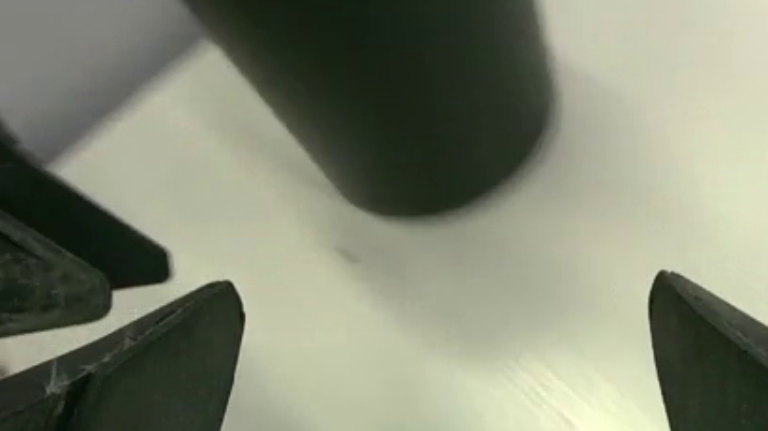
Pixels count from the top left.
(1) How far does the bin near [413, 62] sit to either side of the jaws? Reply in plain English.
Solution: Approximately 2.2 cm left.
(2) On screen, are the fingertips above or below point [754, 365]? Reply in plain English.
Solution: The fingertips appear above point [754, 365] in the camera image.
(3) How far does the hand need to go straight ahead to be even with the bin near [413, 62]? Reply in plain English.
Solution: Roughly 20.5 cm ahead of the tips.
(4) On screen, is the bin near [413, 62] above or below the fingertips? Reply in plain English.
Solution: In the picture, the bin near [413, 62] is above the fingertips.
